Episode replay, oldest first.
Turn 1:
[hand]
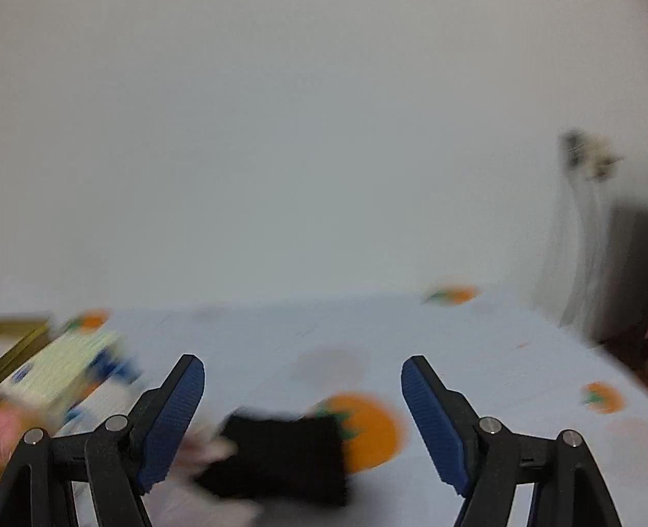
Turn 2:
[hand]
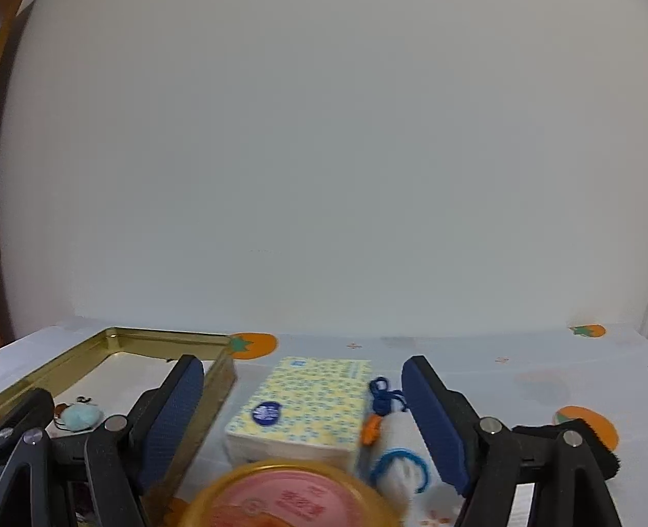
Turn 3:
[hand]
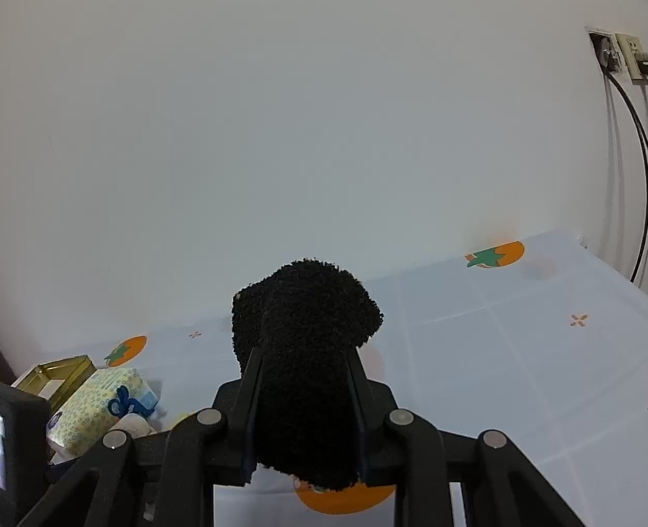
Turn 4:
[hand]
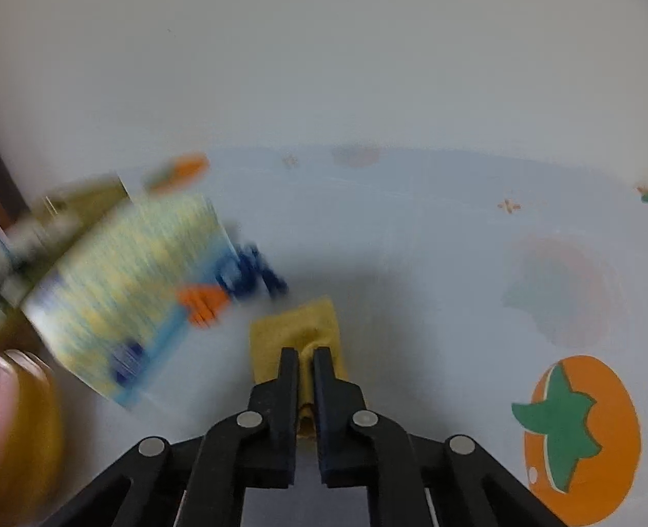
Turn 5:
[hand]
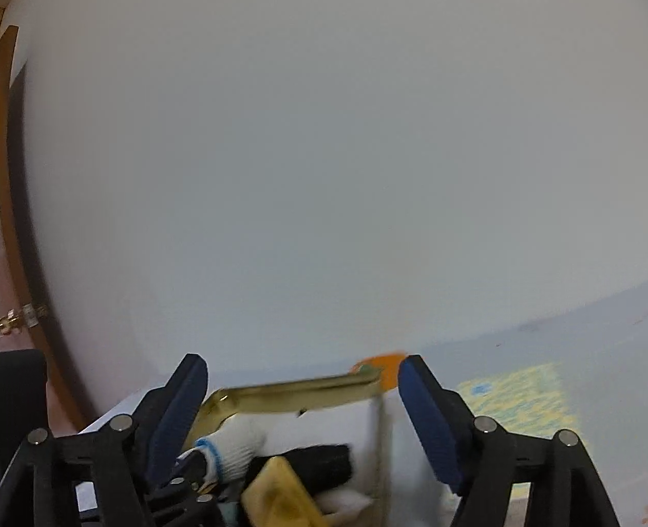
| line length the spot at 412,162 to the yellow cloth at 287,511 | 32.9 cm |
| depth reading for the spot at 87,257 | 43.7 cm |
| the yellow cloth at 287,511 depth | 10.9 cm |
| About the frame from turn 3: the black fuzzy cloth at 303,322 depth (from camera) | 11.1 cm |
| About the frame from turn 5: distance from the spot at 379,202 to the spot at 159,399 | 30.7 cm |
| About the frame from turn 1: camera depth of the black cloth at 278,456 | 16.4 cm |
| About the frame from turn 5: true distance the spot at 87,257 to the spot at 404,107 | 54.1 cm |
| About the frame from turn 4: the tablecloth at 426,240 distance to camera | 21.2 cm |
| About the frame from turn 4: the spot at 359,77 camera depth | 24.7 cm |
